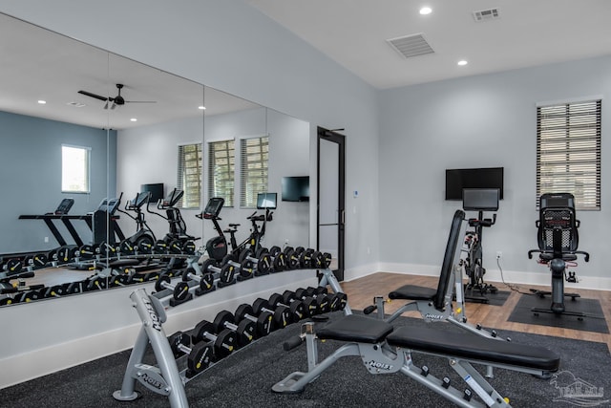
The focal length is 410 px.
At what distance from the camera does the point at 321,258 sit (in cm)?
356

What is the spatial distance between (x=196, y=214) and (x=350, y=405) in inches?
85.3

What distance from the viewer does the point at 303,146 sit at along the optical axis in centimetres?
503

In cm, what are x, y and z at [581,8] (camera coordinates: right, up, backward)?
(279, 198, -418)

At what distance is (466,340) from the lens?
5.99 feet

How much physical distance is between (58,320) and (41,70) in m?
1.60

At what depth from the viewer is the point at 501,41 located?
4988mm

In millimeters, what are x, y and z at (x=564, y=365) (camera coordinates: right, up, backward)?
(1719, -1070, -2742)

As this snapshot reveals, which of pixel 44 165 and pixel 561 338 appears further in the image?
pixel 561 338

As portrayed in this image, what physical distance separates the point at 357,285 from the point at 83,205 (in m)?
3.75

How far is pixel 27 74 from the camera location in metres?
2.53

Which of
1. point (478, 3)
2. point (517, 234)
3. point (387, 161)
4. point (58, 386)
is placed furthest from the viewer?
point (387, 161)

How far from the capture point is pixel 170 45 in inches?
131

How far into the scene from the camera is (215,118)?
150 inches

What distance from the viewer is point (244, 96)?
413cm

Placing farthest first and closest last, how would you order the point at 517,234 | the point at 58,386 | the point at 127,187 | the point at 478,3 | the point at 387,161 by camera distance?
1. the point at 387,161
2. the point at 517,234
3. the point at 478,3
4. the point at 127,187
5. the point at 58,386

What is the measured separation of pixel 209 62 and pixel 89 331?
2.39m

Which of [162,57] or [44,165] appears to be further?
[162,57]

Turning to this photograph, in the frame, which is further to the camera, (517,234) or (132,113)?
(517,234)

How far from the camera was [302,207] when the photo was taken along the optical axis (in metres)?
4.96

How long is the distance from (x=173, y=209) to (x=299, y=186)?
69.6 inches

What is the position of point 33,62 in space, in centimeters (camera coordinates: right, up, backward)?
(-167, 87, -254)

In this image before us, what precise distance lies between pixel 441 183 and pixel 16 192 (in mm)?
5542
